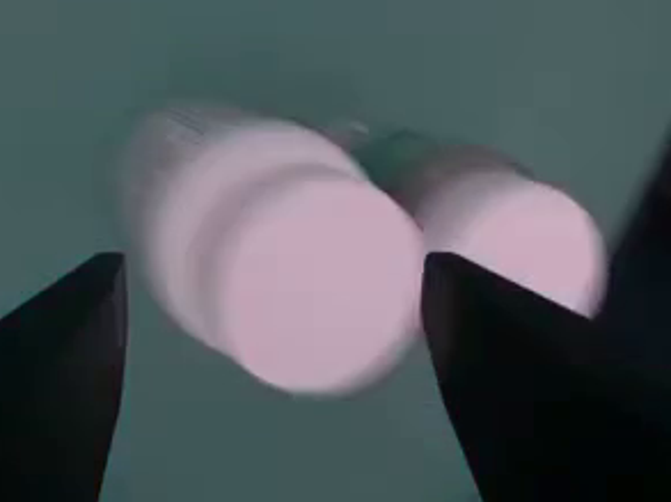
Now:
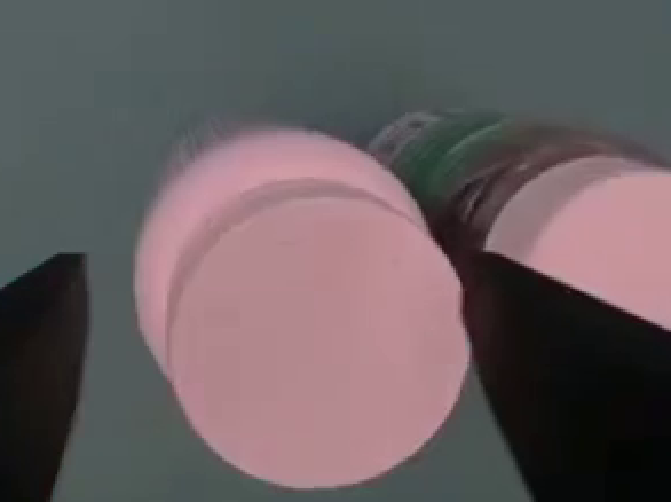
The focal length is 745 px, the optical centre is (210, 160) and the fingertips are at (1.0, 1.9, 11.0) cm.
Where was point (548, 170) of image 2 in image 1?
[457, 180]
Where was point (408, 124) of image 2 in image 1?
[348, 131]
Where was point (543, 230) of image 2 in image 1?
[463, 229]
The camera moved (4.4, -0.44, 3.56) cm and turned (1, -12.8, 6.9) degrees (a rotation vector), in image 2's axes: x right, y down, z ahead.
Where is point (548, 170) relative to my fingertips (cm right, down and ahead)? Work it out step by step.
Same point in image 1: (457, 180)
Lens distortion: small
With the camera's turn undone = (457, 180) rotated by (-1, 12.8, -6.9) degrees = (661, 152)
Shift in x = 661 - 548 = 113 px
Pixels from centre = 661 - 210 = 451 px
Depth = (focal length * move right - pixels from centre * move ahead) / shift = (745 * 4.4 - 451 * 3.56) / 113 = (3278 - 1605.56) / 113 = 1672.44 / 113 = 14.8 cm
Right of the camera = (x - centre x) * depth / focal length = (548 - 210) * 14.8 / 745 = 6.7 cm
Down from the camera = (y - centre y) * depth / focal length = (170 - 160) * 14.8 / 745 = 0.2 cm
Offset = (right, down, depth) - fingertips = (6.7, 0.2, 14.8) - (1.0, 1.9, 11.0) = (5.7, -1.7, 3.8) cm
Between the fingers? no
